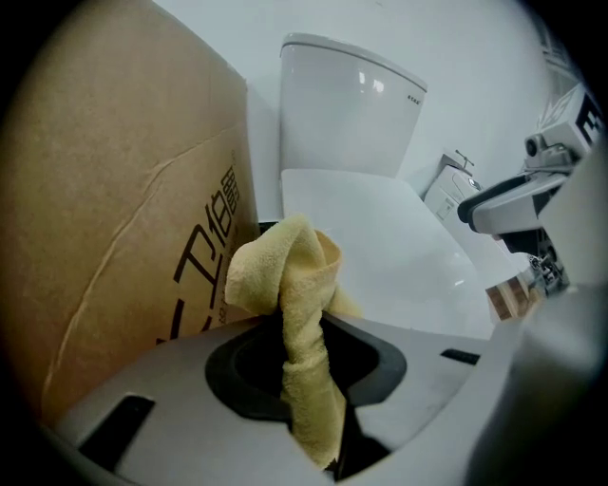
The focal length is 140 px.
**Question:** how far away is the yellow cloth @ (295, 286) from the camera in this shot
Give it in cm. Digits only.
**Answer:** 8.5

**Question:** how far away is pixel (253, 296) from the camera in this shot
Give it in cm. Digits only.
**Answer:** 7.5

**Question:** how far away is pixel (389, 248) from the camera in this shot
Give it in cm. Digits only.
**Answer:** 20.3

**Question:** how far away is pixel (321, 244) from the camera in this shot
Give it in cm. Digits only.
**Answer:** 10.8

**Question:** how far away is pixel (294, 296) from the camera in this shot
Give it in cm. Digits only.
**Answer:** 8.3

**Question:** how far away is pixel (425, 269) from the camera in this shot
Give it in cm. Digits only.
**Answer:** 18.8

